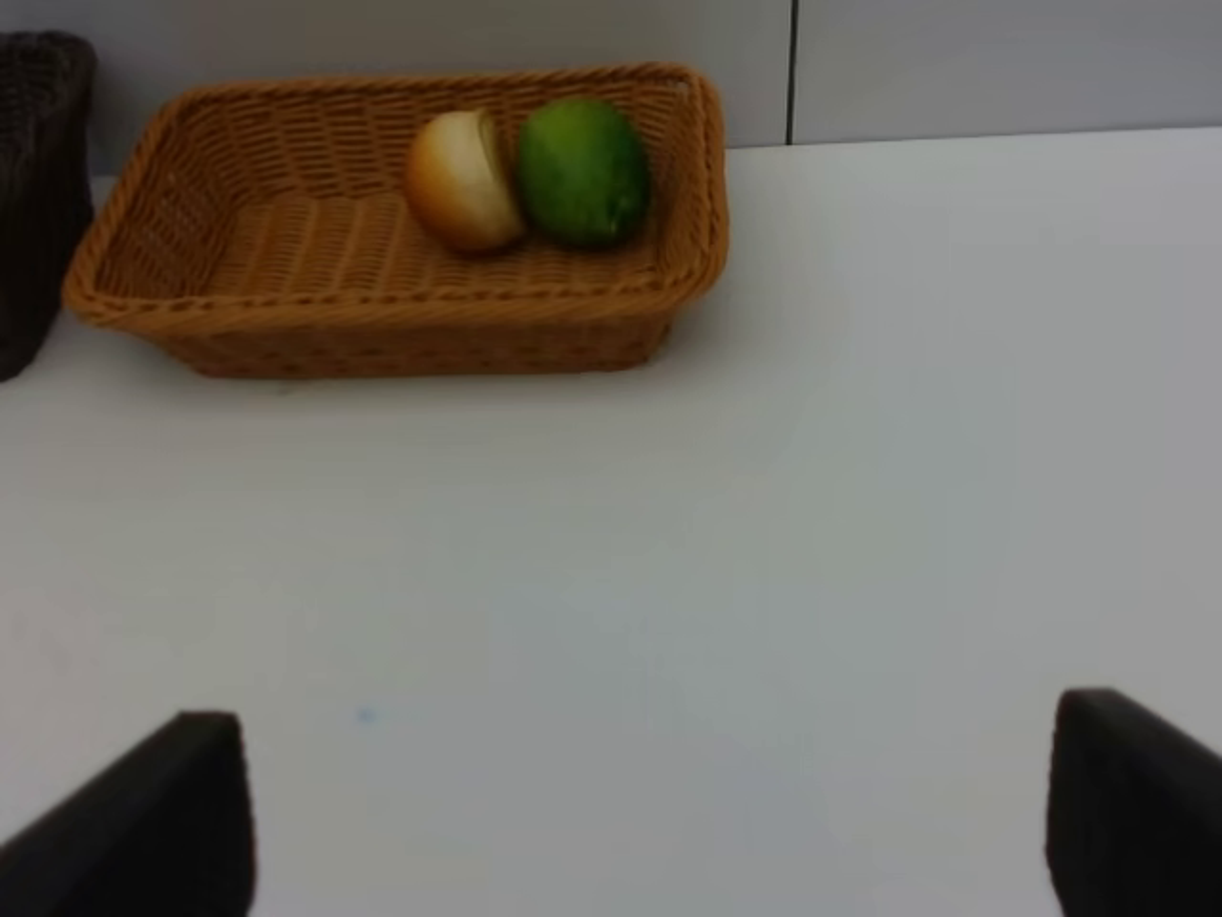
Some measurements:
For someone behind the camera facing the same way, is the dark basket @ (48,67) on their left-hand side?

yes

If a short strip of tape had to go all the way around its width, which is it less likely to reach around, the tan basket @ (256,243) or the green fruit @ (583,163)?

the tan basket

For a narrow frame that holds only half the photo, left or right, which half should go in so the part of the dark basket @ (48,67) is excluded?

right

